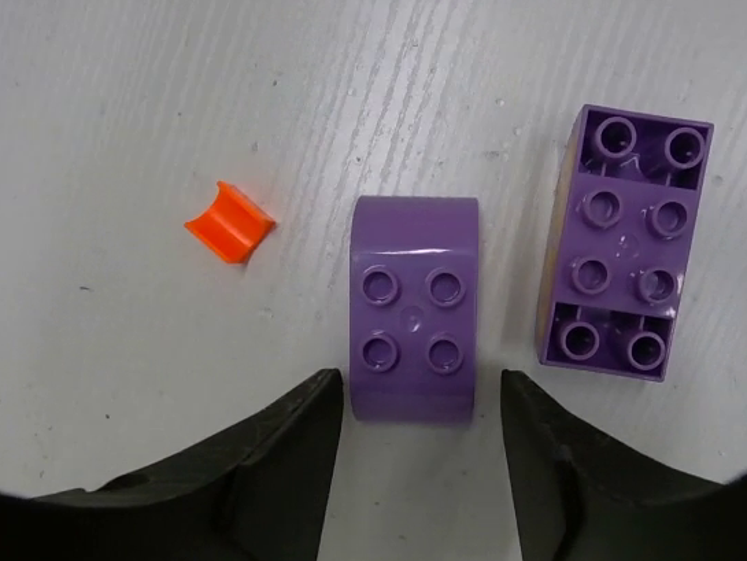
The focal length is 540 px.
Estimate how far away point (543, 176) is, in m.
0.145
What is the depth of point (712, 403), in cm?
15.1
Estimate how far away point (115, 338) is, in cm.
15.3
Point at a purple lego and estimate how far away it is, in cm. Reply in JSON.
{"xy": [633, 168], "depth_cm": 13.1}
